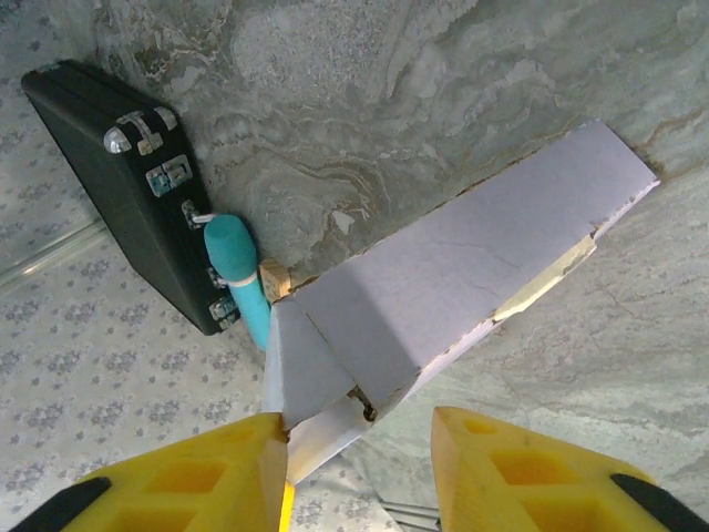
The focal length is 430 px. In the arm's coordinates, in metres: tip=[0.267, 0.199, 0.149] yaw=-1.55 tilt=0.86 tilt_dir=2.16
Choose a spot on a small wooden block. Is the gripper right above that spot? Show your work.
Small wooden block: pixel (274, 276)
Where the gripper would land: (366, 424)
Error right in the image: about -0.220 m
Error up in the image: about -0.227 m (as if seen from straight overhead; perspective puts the point's pixel above the landing spot)
Image right, in the arm's axes = (cos(yaw), sin(yaw)) = (cos(-1.55), sin(-1.55)) = (0.021, -1.000)
Image up, in the arm's axes = (-sin(yaw), cos(yaw)) = (1.000, 0.021)
Move = error right * image right + error up * image up = -0.220 * (0.021, -1.000) + (-0.227) * (1.000, 0.021) = (-0.232, 0.215) m
New position = tip + move = (0.267, 0.199) + (-0.232, 0.215) = (0.035, 0.414) m
Distance to move = sqrt((-0.232)^2 + 0.215^2) = 0.316 m
Lined up (within 0.02 m)? 0.316 >= 0.02, so no
